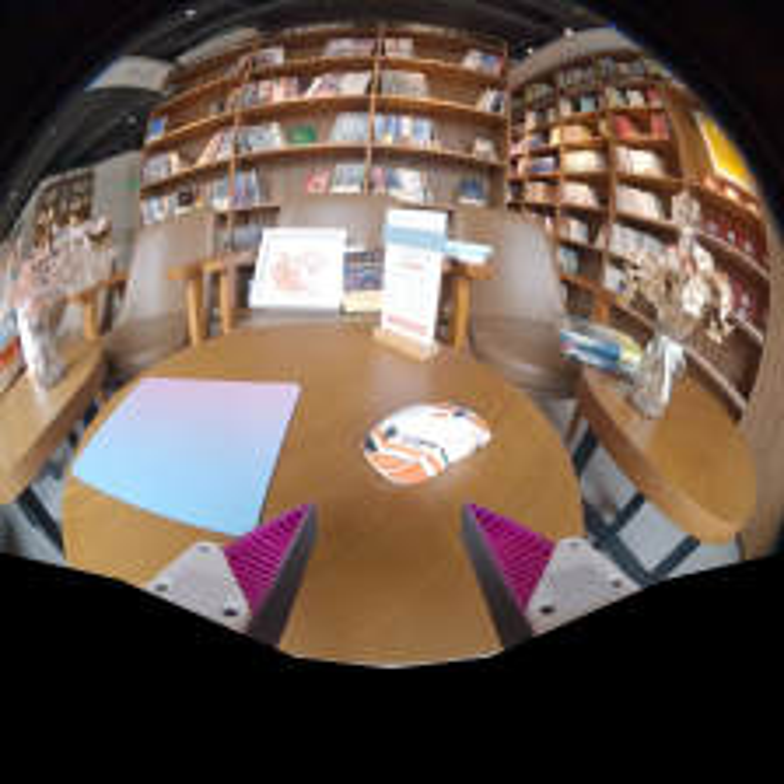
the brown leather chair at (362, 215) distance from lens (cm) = 93.5
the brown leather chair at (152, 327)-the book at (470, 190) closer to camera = brown leather chair
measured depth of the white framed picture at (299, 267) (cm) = 89.2
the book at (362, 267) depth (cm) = 90.7
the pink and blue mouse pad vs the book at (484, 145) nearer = pink and blue mouse pad
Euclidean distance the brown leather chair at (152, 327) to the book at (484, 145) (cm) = 202.7
